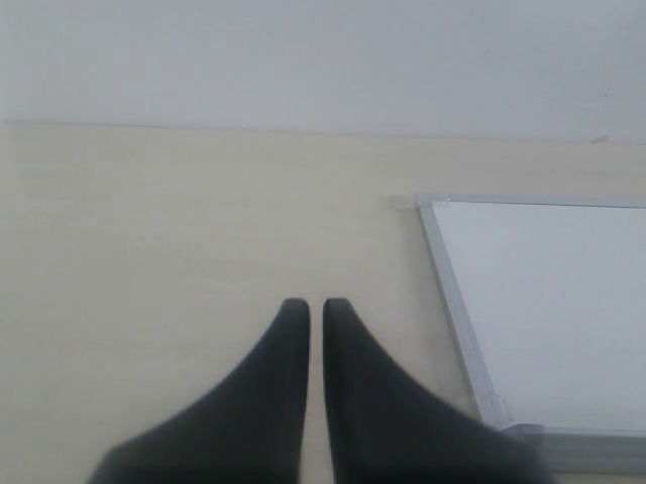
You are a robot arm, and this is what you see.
What's the camera depth reading for point [425, 118]? Report lengths in cm. Round it. Answer in JSON.
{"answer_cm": 67}
If I drew a straight line from point [193, 265] to point [493, 217], how long would it be? Report lengths in cm. Round it. Answer in JSON.
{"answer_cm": 29}
How far off is point [425, 118] from point [507, 98]? Report lengths in cm. Round it. Answer in JSON.
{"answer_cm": 11}
please estimate depth for point [493, 217]
Report lengths in cm. Round it. Answer in JSON.
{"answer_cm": 49}
If you stretched a string from point [64, 88] straight to point [410, 226], how long would it be? Report lengths in cm. Round it. Answer in JSON.
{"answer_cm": 49}
